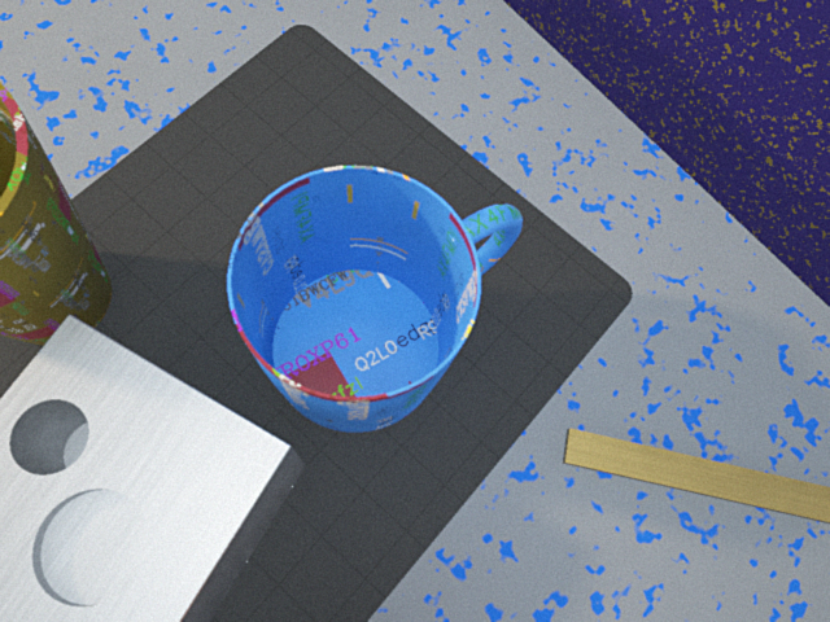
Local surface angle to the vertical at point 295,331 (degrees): 90
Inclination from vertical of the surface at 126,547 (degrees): 90
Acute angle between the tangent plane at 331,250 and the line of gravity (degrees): 3
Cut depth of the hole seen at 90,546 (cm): 0.6
